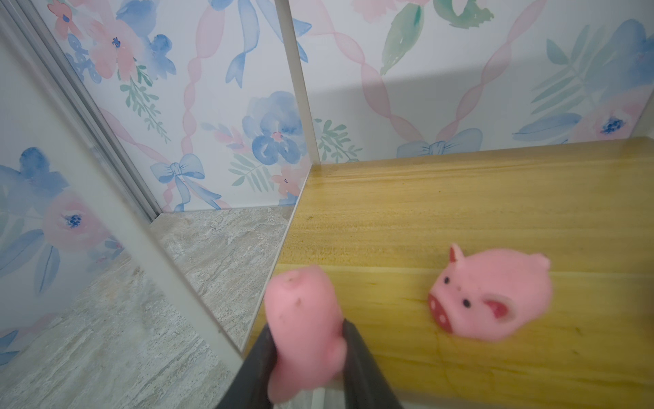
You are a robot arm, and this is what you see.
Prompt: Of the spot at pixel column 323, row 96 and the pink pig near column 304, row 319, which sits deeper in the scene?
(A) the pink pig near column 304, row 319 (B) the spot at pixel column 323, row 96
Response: B

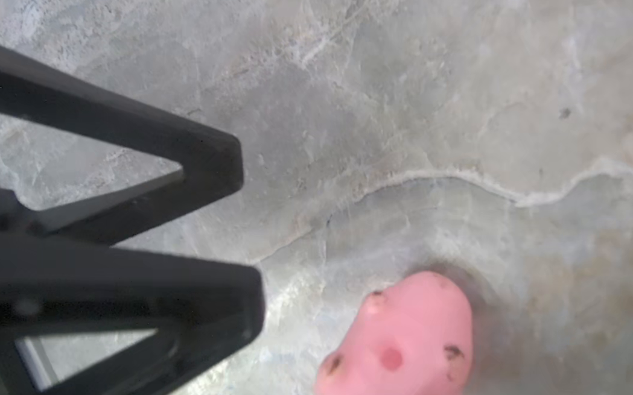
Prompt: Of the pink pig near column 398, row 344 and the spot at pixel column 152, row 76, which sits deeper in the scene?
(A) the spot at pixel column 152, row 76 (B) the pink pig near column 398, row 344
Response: A

